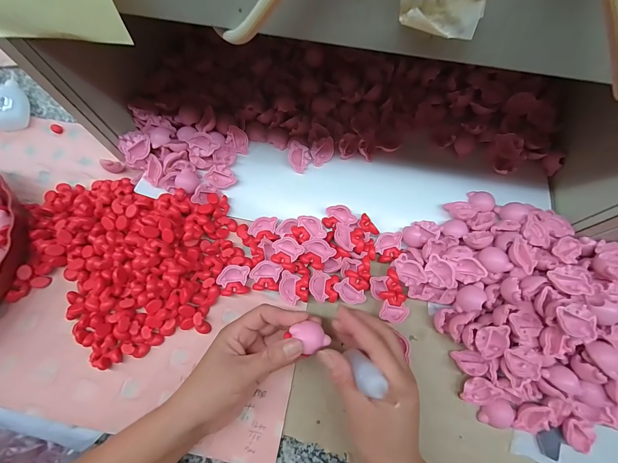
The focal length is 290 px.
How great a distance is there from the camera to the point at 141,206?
340mm

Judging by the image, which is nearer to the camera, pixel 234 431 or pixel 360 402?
pixel 360 402

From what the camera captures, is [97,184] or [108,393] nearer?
[108,393]

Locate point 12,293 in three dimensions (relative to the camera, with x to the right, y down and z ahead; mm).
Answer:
(-337, 71, 326)

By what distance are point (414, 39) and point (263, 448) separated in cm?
36.1

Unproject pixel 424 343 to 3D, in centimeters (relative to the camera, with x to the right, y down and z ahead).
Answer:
(12.9, 12.4, 31.9)

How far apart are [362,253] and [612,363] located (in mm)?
246

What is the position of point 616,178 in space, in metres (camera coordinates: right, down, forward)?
(0.316, -0.055, 0.294)

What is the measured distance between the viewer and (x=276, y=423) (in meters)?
0.288

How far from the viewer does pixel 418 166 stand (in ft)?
1.232

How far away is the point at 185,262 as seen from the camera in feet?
1.046

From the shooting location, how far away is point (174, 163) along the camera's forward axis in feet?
1.155

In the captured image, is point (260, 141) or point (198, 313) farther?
point (260, 141)

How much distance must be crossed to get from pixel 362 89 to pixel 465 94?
0.441 feet

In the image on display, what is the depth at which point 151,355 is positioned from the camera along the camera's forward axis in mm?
315

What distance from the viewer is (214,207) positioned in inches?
13.75

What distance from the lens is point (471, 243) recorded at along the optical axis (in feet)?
1.029

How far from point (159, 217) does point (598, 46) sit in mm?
376

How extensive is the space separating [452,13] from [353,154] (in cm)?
23.4

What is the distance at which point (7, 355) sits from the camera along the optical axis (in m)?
0.310

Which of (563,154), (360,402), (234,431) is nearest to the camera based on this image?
(360,402)

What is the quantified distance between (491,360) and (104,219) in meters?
0.444

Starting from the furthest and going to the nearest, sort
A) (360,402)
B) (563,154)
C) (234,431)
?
(563,154), (234,431), (360,402)
